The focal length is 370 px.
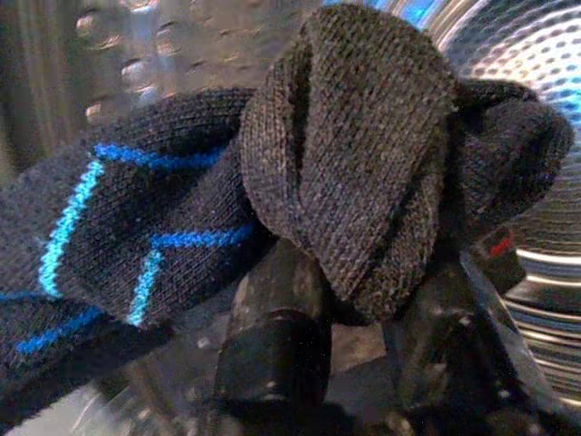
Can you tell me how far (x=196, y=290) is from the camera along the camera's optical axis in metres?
0.062

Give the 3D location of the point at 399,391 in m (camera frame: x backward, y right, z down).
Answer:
(-0.062, 0.019, 0.030)

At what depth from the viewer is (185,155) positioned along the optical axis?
62 mm

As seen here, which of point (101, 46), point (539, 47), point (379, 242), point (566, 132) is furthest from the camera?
point (539, 47)

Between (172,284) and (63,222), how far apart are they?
0.75 inches

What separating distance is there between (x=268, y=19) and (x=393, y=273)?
0.334 metres

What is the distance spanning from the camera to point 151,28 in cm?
28.5

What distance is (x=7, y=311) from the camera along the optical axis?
62 millimetres

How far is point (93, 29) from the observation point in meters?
0.256

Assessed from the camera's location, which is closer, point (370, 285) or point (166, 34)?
point (370, 285)

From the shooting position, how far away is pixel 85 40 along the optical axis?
0.834ft

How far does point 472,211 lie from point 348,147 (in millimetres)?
31

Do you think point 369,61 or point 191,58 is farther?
point 191,58

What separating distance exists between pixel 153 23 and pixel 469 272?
0.306 meters

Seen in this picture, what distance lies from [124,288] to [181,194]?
18mm

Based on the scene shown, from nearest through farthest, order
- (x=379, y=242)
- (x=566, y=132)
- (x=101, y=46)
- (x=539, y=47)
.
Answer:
1. (x=379, y=242)
2. (x=566, y=132)
3. (x=101, y=46)
4. (x=539, y=47)

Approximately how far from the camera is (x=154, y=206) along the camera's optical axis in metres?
0.060

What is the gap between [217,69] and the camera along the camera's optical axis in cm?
32.9

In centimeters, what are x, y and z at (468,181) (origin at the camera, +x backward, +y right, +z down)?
(-6.6, 3.2, -0.6)

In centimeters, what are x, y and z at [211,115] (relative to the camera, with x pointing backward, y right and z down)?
(-6.3, -1.4, -1.7)

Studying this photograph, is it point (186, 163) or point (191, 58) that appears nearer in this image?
point (186, 163)

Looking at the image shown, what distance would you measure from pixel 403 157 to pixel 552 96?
47.9cm

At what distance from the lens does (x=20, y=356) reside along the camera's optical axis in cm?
6.4
